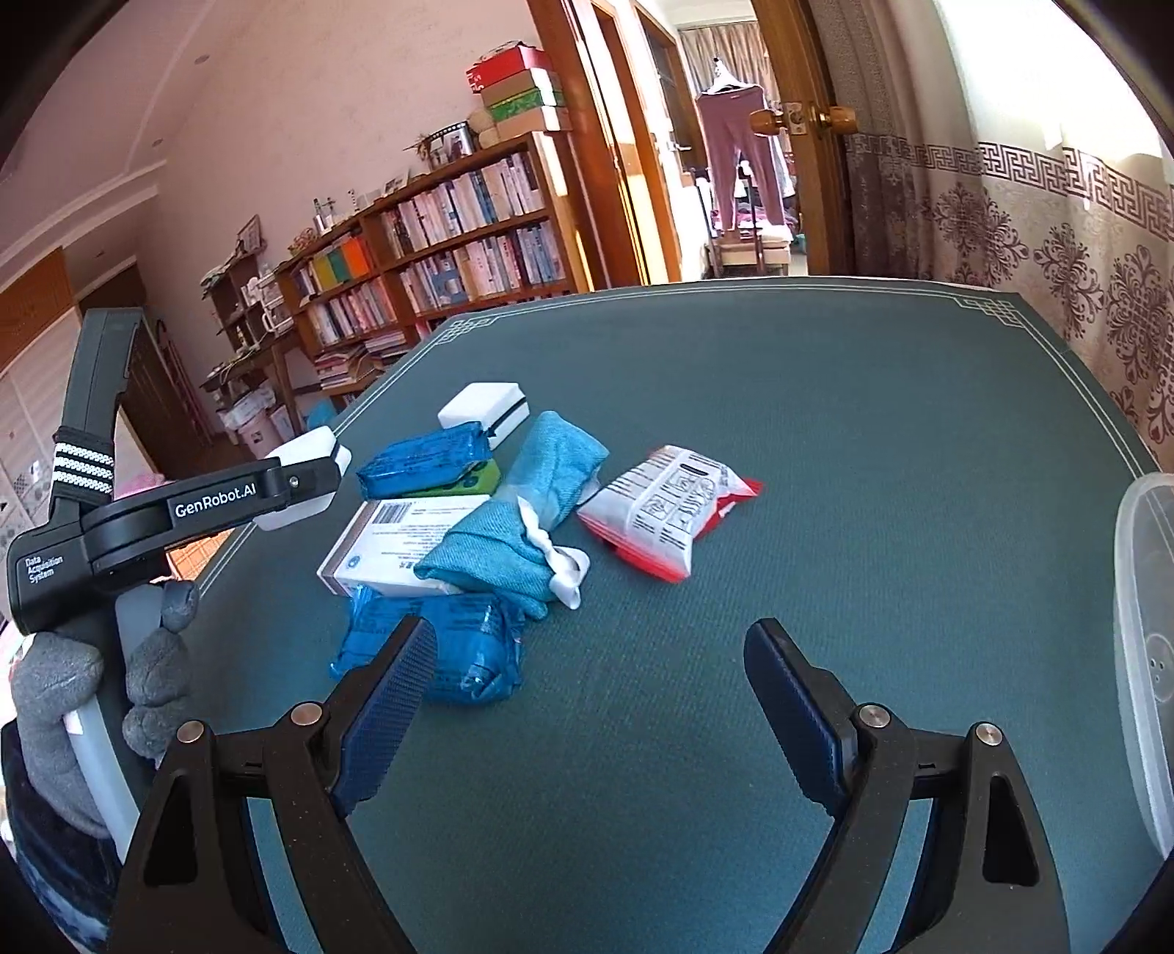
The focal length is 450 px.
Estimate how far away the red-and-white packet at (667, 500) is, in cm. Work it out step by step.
Physical size ~ 6.1 cm
Edges: (621, 558), (703, 456)
Apparent size = sqrt((703 - 621)**2 + (558 - 456)**2) = 131 px
Distance = focal length * physical size / apparent size = 450 * 6.1 / 131 = 21.0 cm
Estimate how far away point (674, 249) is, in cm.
227.1
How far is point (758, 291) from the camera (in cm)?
41.4
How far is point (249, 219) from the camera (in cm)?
176.7
